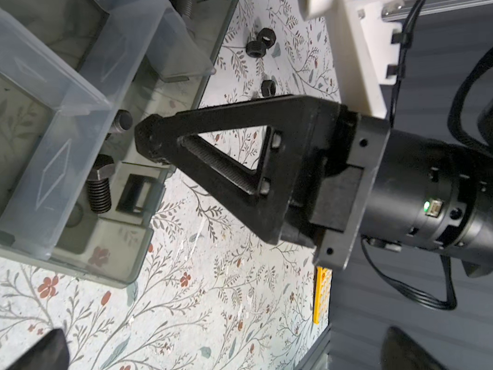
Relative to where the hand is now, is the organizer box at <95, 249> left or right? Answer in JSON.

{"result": "left"}

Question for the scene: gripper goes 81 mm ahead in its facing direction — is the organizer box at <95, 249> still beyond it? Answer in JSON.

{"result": true}

